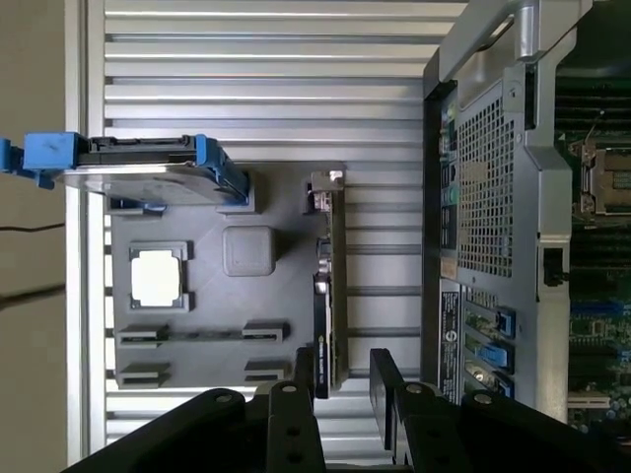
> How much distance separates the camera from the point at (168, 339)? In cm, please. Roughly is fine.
35 centimeters
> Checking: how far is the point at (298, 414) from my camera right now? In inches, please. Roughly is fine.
4 inches
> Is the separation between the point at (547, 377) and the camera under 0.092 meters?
no
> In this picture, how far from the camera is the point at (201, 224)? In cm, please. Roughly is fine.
36 centimeters
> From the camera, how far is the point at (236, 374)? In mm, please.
360 millimeters
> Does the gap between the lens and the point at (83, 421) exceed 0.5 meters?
no
